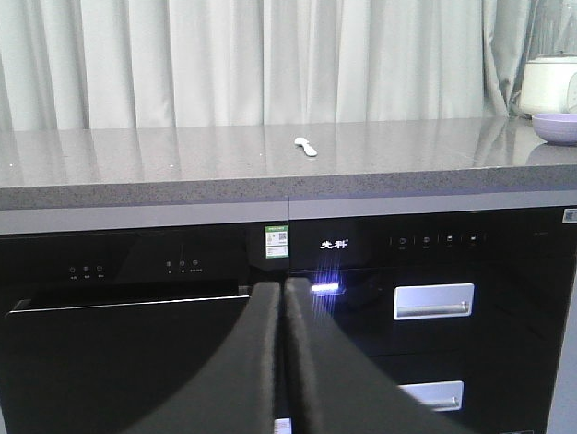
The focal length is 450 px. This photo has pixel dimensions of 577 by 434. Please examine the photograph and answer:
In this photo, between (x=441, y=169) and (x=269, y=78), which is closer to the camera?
(x=441, y=169)

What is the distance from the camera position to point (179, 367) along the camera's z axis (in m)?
0.95

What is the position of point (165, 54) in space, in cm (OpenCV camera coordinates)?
(-36.1, -47.5, 133.3)

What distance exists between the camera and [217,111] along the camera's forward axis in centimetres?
140.7

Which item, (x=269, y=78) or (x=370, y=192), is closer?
(x=370, y=192)

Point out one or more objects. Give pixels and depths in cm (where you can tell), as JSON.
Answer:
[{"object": "bowl", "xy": [558, 127], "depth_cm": 99.2}, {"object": "spoon", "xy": [306, 146]}]

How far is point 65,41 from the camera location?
4.309 ft

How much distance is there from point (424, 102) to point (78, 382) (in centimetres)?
120.6

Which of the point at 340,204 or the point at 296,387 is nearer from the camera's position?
the point at 296,387

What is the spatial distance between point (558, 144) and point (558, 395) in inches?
22.15

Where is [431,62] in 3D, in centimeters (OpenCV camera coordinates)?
(44.1, -47.6, 141.7)

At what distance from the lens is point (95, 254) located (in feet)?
2.79

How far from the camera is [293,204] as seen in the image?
85.4cm

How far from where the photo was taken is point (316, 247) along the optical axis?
0.89m

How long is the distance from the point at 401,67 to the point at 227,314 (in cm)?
94.5

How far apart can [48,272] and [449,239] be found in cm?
76.0

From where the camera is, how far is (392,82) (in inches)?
56.12

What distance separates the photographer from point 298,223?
87.2cm
